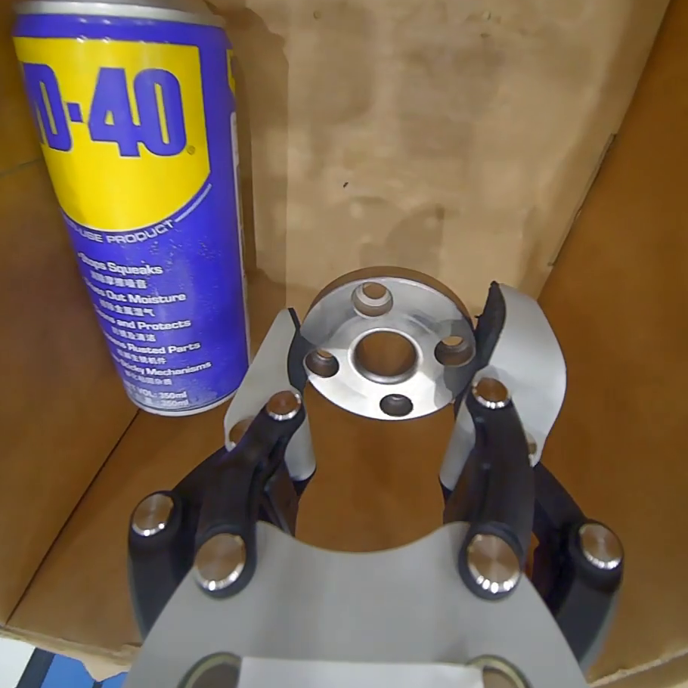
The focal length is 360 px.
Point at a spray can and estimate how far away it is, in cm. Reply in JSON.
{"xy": [125, 60], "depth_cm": 9.4}
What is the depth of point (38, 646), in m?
0.128
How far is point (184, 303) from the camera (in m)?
0.142
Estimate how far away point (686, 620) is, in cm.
9.6
